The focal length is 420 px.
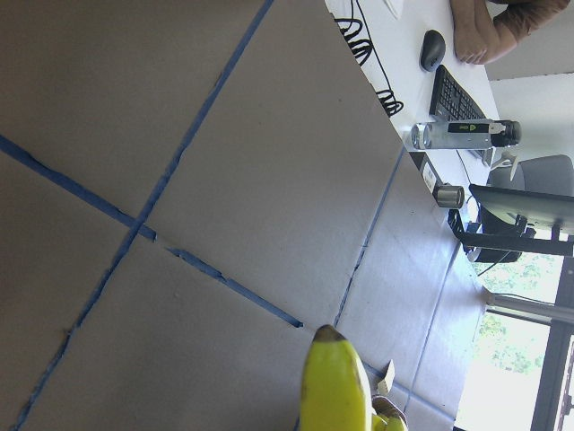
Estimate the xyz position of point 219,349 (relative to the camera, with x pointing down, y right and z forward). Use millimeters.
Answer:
(156, -81, 495)

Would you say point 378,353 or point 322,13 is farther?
point 378,353

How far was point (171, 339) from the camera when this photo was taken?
443mm

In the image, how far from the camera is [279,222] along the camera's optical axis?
1.818 feet

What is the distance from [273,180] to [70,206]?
25.2 cm

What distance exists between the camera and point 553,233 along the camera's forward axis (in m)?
1.112

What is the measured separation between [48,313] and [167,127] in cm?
20.0

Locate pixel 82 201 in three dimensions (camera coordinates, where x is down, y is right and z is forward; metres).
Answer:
(-0.014, -0.177, 0.360)

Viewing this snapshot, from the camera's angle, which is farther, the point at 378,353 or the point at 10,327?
the point at 378,353

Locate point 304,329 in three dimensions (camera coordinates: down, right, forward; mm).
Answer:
(164, 25, 617)

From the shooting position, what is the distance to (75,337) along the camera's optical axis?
36.6cm

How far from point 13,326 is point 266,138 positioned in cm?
32.7

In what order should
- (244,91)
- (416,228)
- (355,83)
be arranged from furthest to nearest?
(416,228)
(355,83)
(244,91)

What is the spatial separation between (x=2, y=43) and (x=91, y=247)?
17.2 cm

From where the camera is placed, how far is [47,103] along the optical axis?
1.091ft

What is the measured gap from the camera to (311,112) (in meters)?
0.582

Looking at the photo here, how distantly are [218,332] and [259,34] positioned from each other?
1.166ft

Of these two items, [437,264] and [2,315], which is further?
[437,264]

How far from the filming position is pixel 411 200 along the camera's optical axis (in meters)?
0.850

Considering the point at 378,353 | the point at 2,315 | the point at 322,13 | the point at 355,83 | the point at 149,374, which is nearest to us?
the point at 2,315

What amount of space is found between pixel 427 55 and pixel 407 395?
80.9cm

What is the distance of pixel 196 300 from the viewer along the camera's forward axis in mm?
462

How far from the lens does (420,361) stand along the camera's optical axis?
963mm
